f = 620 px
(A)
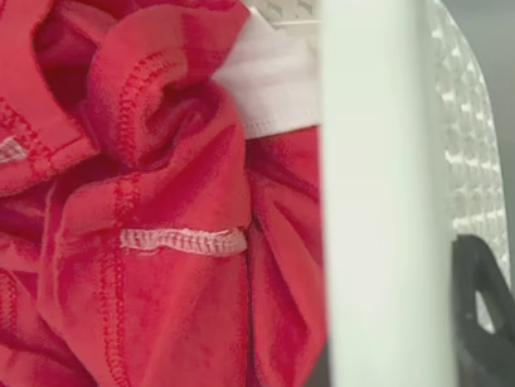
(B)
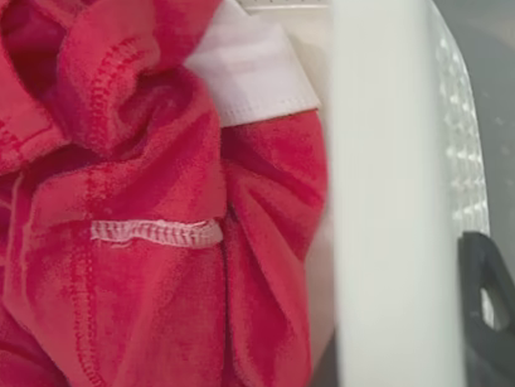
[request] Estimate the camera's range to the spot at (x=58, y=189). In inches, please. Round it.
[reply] 7
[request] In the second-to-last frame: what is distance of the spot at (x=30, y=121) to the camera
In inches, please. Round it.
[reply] 8
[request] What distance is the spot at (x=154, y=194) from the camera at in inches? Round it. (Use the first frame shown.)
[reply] 8
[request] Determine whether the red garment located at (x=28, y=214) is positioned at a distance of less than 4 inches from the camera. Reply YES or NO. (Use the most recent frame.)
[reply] NO
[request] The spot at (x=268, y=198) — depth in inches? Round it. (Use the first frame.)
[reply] 8
